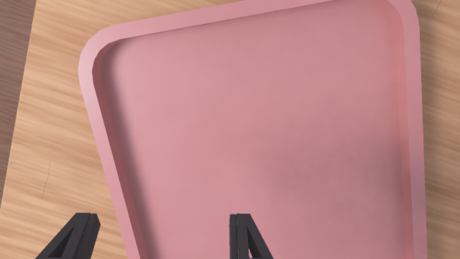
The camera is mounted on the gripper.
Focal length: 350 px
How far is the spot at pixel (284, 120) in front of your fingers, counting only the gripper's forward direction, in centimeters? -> around 7.9cm
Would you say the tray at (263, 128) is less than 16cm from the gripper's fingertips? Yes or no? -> yes
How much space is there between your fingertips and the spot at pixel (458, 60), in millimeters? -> around 179mm
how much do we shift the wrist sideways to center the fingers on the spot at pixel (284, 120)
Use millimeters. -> right by 57mm
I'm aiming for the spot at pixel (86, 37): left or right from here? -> left
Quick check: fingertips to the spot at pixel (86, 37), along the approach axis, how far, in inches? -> around 4.3in
